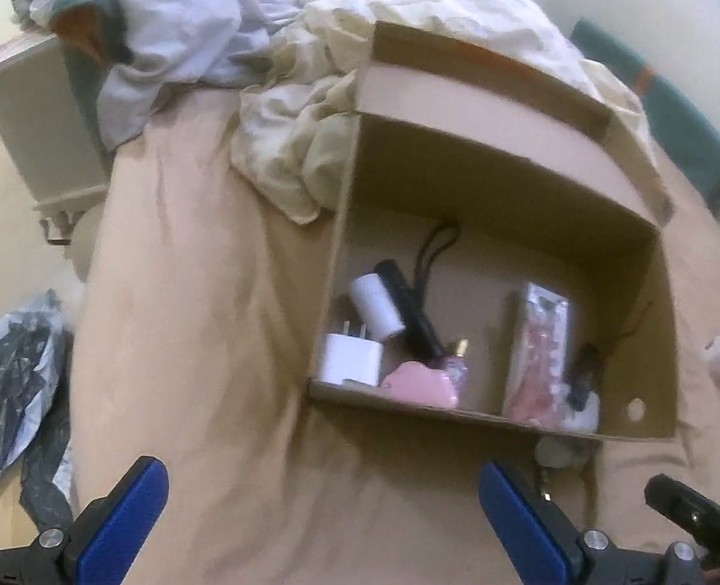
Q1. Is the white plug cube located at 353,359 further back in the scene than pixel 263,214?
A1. no

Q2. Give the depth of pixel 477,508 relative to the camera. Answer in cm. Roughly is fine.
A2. Close to 23 cm.

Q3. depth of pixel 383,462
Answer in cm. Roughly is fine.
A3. 23 cm or so.

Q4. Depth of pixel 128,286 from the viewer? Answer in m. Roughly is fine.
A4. Approximately 0.27 m.

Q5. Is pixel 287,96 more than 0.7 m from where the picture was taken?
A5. no

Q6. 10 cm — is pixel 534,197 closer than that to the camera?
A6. no

